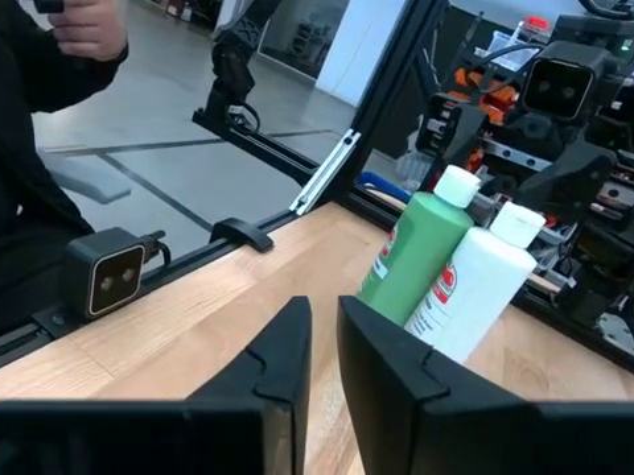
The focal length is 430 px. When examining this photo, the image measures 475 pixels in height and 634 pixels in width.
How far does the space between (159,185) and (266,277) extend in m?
2.083

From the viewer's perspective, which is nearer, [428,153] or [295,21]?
[428,153]

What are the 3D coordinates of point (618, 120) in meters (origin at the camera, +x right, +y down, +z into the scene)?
(0.277, -0.108, 0.418)

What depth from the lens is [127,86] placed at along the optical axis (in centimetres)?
353.7

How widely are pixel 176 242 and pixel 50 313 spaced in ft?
5.599

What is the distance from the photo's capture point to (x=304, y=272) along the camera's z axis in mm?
438

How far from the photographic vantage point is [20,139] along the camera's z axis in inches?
22.81

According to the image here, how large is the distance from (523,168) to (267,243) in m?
0.243

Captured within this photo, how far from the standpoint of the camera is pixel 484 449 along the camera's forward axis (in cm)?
4.3

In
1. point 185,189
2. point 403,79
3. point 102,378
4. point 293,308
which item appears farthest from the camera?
point 185,189

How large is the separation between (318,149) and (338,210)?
2.990m

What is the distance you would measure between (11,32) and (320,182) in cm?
48.0

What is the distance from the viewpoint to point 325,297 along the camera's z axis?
0.413 meters

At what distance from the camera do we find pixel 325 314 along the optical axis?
0.389 meters

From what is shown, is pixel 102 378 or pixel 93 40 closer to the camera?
pixel 102 378

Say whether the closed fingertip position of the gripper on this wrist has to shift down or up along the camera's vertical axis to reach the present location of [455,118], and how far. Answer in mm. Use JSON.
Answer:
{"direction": "up", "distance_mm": 119}

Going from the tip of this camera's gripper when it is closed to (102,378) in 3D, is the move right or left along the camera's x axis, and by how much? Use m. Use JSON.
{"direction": "left", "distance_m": 0.126}

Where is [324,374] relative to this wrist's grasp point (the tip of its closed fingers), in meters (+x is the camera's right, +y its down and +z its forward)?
(0.004, 0.084, 0.212)

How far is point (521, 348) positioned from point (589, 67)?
0.298 meters

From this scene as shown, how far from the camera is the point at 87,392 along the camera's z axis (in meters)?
0.226

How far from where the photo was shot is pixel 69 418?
3.3 centimetres

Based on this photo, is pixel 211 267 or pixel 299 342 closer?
pixel 299 342

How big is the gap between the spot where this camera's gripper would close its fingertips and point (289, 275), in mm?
314

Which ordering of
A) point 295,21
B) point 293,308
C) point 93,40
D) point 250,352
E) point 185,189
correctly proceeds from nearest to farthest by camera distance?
point 250,352, point 293,308, point 93,40, point 185,189, point 295,21

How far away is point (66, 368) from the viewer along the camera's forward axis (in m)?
0.233

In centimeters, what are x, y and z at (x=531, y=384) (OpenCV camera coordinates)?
(20.8, 14.4, 43.4)

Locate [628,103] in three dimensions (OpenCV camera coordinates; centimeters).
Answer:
(27.9, -12.1, 40.9)
